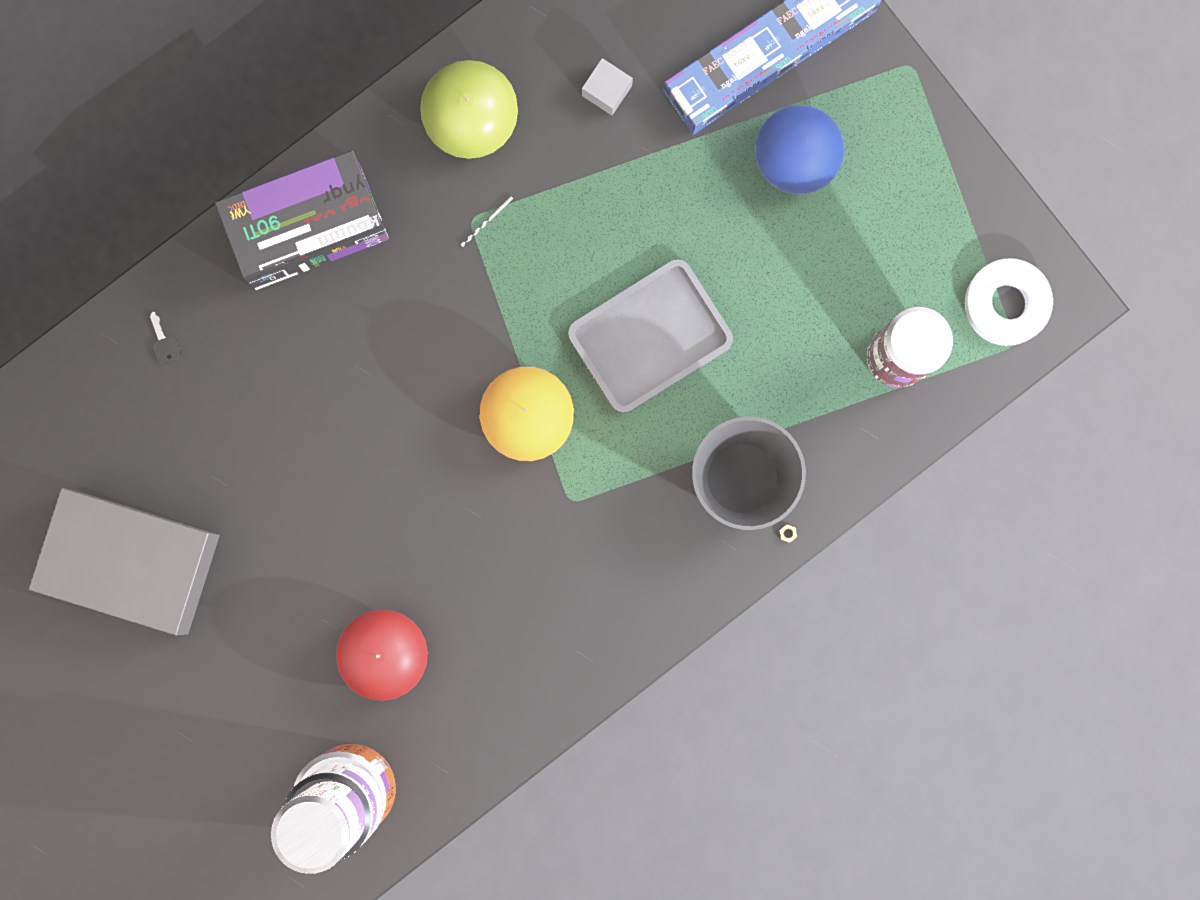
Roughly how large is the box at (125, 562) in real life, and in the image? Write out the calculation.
Physical span ≈ 13.2 cm
Opposite edges: (45, 537), (202, 586)
Span in pixels = √((202 - 45)² + (586 - 537)²) = 164 px
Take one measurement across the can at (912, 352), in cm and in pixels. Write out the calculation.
Physical span ≈ 5.1 cm
Opposite edges: (891, 320), (927, 374)
Span in pixels = √((927 - 891)² + (374 - 320)²) = 65 px
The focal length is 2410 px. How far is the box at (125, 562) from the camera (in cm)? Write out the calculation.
Depth = focal length · physical span / span in pixels = 2410 · 13.2 / 164 = 194.0 cm
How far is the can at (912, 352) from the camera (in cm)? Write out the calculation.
Depth = focal length · physical span / span in pixels = 2410 · 5.1 / 65 = 189.1 cm
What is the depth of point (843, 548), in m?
2.68
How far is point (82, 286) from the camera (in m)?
2.54
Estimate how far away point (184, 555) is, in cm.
195.5
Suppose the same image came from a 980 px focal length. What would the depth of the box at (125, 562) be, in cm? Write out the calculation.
Depth = focal length · physical span / span in pixels = 980 · 13.2 / 164 = 78.9 cm
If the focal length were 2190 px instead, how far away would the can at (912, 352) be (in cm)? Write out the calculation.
Depth = focal length · physical span / span in pixels = 2190 · 5.1 / 65 = 171.8 cm
